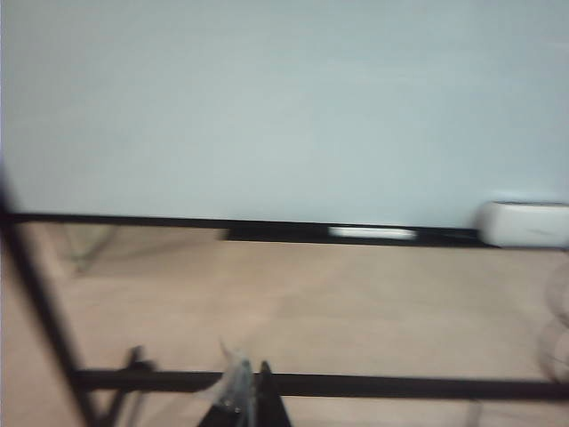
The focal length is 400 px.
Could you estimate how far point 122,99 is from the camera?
49.2 cm

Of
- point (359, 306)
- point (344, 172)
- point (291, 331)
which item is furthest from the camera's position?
point (359, 306)

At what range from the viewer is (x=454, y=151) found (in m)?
0.525

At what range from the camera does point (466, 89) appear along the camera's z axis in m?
0.485

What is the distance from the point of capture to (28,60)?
468 millimetres

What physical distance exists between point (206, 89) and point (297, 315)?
39.67 inches

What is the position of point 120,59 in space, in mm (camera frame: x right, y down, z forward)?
(-198, -179, 468)

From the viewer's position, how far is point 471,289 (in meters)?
1.481

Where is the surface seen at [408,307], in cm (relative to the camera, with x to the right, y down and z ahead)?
(40.2, 32.1, 139.9)

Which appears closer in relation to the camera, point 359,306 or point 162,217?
point 162,217

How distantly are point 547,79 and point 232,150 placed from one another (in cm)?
39.0

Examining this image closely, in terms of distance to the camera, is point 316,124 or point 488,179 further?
point 488,179

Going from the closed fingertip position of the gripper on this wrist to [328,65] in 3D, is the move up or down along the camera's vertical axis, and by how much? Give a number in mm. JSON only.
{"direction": "up", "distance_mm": 211}

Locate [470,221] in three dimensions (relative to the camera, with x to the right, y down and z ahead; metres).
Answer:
(0.256, 0.009, 0.580)

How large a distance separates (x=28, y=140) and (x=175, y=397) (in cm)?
82.1

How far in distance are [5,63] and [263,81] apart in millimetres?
301

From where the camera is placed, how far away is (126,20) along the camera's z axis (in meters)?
0.446

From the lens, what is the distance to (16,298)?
1403mm

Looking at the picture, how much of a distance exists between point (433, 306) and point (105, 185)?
1.187 m

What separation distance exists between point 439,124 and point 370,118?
0.088 metres

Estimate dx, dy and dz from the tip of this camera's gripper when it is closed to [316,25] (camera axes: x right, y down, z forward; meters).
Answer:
(0.036, -0.247, 0.354)

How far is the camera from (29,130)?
0.513m

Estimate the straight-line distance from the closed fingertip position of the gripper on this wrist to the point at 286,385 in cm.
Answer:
74.2

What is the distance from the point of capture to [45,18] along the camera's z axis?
444 millimetres

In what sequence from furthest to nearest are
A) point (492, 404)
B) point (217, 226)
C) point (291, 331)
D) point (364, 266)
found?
point (364, 266) > point (291, 331) > point (492, 404) > point (217, 226)

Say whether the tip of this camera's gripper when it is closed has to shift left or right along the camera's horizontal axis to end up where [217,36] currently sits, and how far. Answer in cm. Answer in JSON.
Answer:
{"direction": "left", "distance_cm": 7.5}
